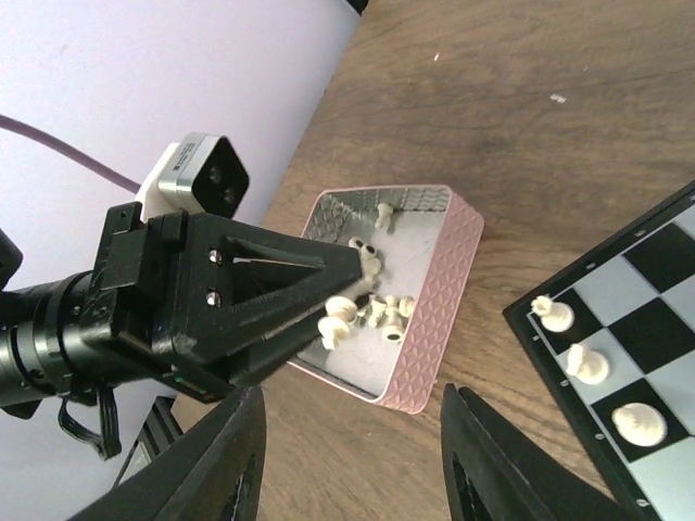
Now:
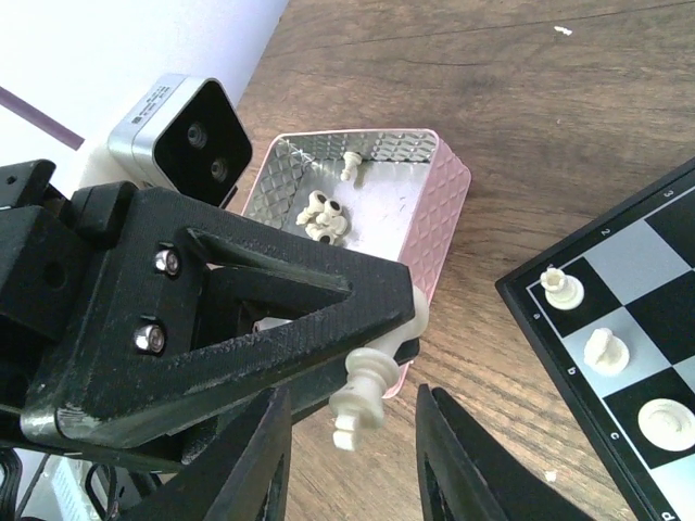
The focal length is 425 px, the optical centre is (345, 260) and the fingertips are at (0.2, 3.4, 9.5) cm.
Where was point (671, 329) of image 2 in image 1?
[643, 345]
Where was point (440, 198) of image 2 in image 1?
[455, 241]
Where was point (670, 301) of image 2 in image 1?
[642, 322]
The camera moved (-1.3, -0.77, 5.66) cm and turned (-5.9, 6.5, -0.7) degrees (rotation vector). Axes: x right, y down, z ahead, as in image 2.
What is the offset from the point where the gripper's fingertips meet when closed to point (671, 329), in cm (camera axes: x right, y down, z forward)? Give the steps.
Same point in image 1: (643, 345)
Lens distortion: small
Without the rotation = (643, 345) rotated by (5.9, -6.5, 0.7) degrees = (572, 299)
Shift in x = 572 - 671 = -99 px
Pixels from centre = 572 - 345 = 227 px
Depth = (focal length · move right - pixels from centre · move ahead) / shift = (425 · (-1.3) - 227 · 5.66) / (-99) = (-552.5 - 1284.82) / (-99) = -1837.32 / (-99) = 18.6 cm
Right of the camera ≈ 14.5 cm
Down from the camera ≈ 3.0 cm
Offset = (right, down, depth) - fingertips = (14.5, 3.0, 18.6) - (0.2, 3.4, 9.5) = (14.3, -0.4, 9.1) cm
Between the fingers? no
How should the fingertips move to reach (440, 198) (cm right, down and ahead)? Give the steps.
Same point in image 1: (455, 241)
Lens distortion: small
Without the rotation = (455, 241) rotated by (5.9, -6.5, 0.7) degrees = (406, 199)
Shift in x = 406 - 440 = -34 px
Pixels from centre = 406 - 345 = 61 px
Depth = (focal length · move right - pixels from centre · move ahead) / shift = (425 · (-1.3) - 61 · 5.66) / (-34) = (-552.5 - 345.26) / (-34) = -897.76 / (-34) = 26.4 cm
Right of the camera = (x - centre x) · depth / focal length = (440 - 345) · 26.4 / 425 = 5.9 cm
Down from the camera = (y - centre y) · depth / focal length = (198 - 260) · 26.4 / 425 = -3.9 cm
Offset = (right, down, depth) - fingertips = (5.9, -3.9, 26.4) - (0.2, 3.4, 9.5) = (5.7, -7.3, 16.9) cm
Between the fingers? no
